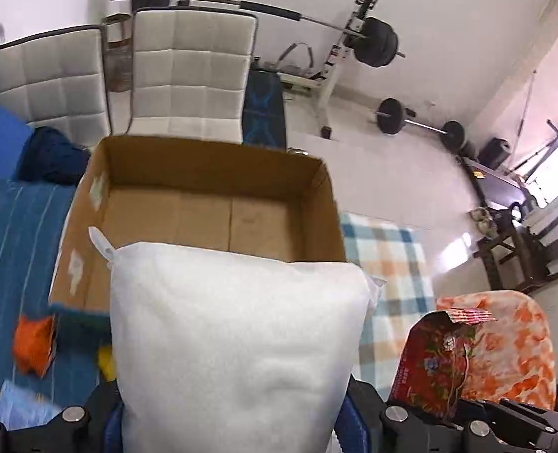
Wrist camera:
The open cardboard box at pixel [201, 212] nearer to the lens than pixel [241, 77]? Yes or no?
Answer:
yes
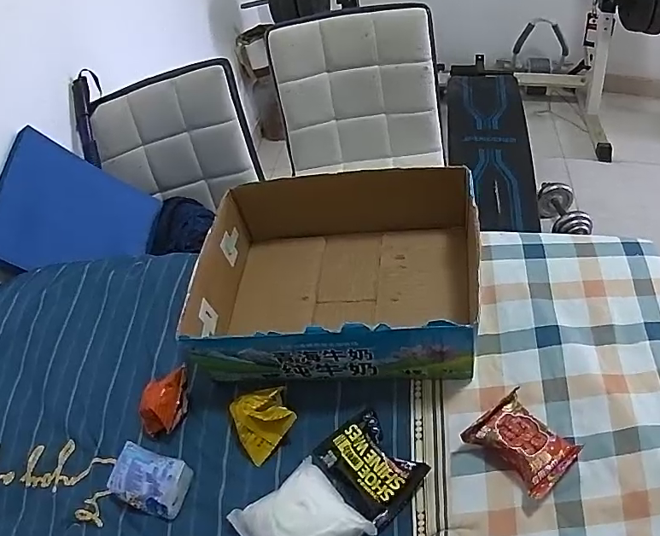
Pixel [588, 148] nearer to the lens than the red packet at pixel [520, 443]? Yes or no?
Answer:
no
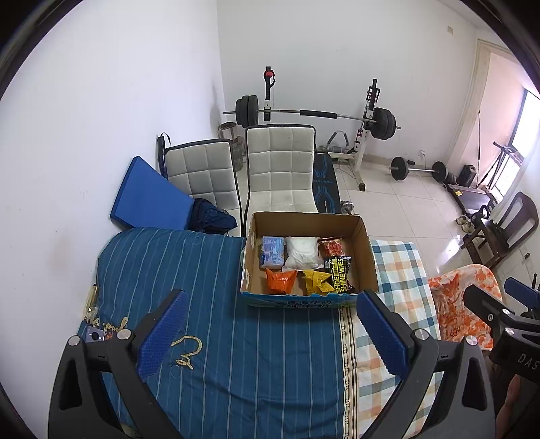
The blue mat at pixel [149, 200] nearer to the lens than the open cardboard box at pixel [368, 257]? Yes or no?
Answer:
no
